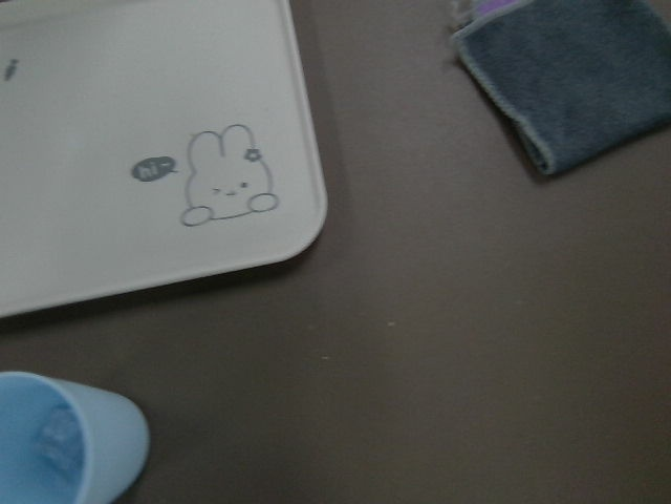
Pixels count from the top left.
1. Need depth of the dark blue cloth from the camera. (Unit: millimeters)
about 307 mm
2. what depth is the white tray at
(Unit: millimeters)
about 312 mm
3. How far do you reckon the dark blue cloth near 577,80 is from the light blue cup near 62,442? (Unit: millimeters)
about 369 mm
